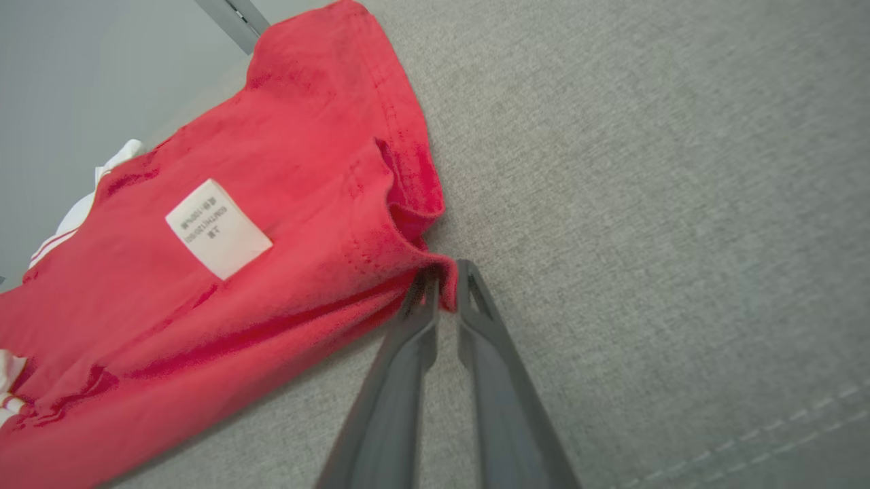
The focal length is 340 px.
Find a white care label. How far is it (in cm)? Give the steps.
Location: (209, 223)
Opposite edges: (186, 198), (246, 263)
Span in pixels = √((246 − 186)² + (263 − 198)²) = 88 px
Actual span ≈ 3.1 cm
Distance = focal length × actual span ÷ span in pixels = 340 × 3.1 ÷ 88 = 12.0 cm
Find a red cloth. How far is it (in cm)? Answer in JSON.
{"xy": [303, 121], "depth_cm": 17.5}
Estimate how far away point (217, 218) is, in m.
0.12
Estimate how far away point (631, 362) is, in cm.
8.6
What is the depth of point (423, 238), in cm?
12.4
